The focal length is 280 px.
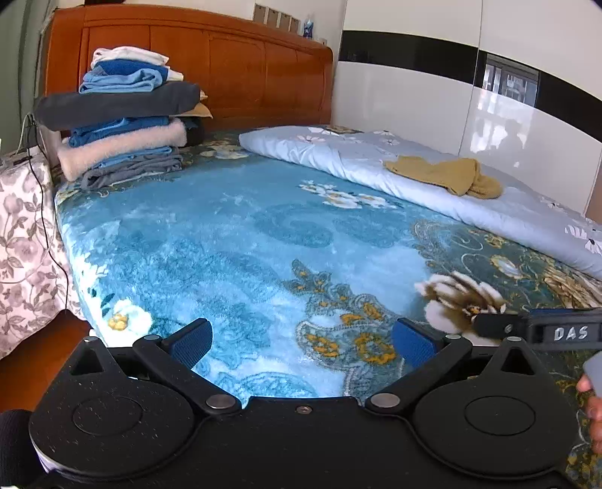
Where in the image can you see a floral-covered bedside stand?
[26, 245]

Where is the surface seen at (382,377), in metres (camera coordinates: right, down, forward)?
(0.064, 0.105, 0.210)

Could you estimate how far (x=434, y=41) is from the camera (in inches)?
54.73

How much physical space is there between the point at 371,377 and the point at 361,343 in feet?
0.122

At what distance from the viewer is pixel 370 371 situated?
215 millimetres

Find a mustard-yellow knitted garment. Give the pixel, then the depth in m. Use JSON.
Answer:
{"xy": [449, 175], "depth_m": 0.650}

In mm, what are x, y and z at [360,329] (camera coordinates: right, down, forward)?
(52, 74, 257)

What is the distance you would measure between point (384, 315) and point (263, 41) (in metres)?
1.496

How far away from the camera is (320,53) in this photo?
1.543 m

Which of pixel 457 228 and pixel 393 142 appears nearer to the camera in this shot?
pixel 457 228

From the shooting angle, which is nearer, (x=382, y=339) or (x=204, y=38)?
(x=382, y=339)

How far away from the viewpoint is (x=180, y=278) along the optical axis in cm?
29.1

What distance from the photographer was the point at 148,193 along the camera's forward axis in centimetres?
49.4

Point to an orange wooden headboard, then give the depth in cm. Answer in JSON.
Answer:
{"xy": [233, 64], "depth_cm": 108.2}

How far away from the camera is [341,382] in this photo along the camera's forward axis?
0.205 meters

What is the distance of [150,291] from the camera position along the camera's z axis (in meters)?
0.265

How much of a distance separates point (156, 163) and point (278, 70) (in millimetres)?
1089

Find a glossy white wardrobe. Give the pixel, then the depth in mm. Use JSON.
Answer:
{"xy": [470, 113], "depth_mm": 1471}

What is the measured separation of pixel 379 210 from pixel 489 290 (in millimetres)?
288

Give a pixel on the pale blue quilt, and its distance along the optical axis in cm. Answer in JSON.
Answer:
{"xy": [338, 158], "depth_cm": 73.0}

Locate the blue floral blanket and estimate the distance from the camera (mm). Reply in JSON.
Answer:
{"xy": [225, 241], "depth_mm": 371}

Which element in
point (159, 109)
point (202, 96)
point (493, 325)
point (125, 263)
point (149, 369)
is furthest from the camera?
point (202, 96)

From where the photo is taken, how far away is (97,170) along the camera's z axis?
475mm
